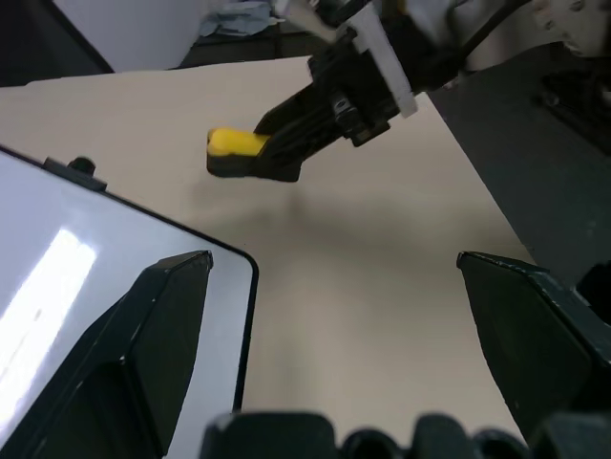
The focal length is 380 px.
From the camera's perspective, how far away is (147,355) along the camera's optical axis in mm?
64

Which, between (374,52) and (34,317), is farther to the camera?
(374,52)

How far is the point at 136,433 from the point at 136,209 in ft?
0.59

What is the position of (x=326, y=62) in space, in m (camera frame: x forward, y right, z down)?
(0.217, 0.011, -0.097)

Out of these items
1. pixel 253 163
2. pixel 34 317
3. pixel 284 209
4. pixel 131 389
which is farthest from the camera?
pixel 284 209

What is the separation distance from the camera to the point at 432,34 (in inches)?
8.01

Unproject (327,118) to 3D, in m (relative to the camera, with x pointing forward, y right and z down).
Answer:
(0.223, 0.013, -0.066)

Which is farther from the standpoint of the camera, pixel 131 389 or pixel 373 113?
pixel 373 113

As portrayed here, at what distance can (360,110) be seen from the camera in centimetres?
21.6

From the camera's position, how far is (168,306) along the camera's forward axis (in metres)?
0.07

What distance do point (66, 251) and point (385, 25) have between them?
20.2 cm

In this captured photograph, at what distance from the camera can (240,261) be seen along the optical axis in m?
0.24

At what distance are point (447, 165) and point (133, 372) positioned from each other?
33.5cm

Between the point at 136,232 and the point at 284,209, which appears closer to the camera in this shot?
the point at 136,232

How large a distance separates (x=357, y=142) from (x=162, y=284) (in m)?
0.18

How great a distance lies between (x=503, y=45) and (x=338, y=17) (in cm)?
9.2

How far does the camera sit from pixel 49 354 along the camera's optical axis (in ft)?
0.51

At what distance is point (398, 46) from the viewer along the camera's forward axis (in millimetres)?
201

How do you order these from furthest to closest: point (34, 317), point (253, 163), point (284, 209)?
point (284, 209) → point (253, 163) → point (34, 317)

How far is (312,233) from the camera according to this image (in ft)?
0.96

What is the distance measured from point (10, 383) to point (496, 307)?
172mm

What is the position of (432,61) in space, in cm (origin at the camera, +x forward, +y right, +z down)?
(20.8, 7.0, -9.4)

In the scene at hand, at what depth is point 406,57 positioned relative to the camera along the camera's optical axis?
0.670 ft
